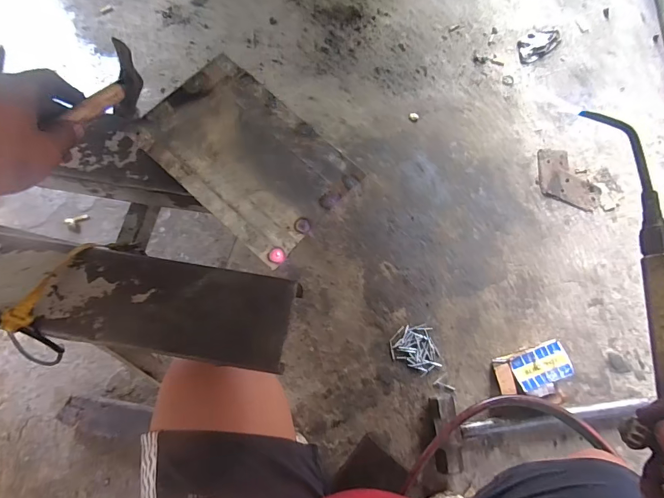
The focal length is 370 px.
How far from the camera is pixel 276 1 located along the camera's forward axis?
1.161m

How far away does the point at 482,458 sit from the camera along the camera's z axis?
2.576 feet

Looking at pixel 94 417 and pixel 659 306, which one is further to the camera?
pixel 94 417

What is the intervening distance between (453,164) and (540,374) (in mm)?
546

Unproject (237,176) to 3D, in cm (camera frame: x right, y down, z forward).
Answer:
(-10.9, -8.4, 43.5)

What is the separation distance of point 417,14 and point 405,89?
275 mm

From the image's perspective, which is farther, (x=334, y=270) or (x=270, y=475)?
(x=334, y=270)

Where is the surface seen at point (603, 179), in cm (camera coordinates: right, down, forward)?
(68.8, -17.5, 92.4)

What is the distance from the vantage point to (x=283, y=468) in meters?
0.457

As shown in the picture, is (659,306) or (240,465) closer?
(659,306)

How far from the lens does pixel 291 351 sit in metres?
0.869

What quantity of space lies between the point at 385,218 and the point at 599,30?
84.4cm

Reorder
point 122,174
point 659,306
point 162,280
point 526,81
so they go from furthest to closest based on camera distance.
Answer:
point 526,81, point 122,174, point 162,280, point 659,306

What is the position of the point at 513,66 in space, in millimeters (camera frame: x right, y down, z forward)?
(517, -518, 1049)

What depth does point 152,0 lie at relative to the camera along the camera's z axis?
118.8 cm

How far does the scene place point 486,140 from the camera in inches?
39.05

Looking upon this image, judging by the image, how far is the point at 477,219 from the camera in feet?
3.040

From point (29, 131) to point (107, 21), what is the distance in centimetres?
116.3

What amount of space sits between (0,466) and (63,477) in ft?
0.452

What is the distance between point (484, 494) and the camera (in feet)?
1.803

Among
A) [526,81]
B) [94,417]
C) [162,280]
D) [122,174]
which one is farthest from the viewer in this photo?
[526,81]

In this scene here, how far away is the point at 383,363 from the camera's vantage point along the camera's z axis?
852mm

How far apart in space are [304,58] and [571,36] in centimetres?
77.3
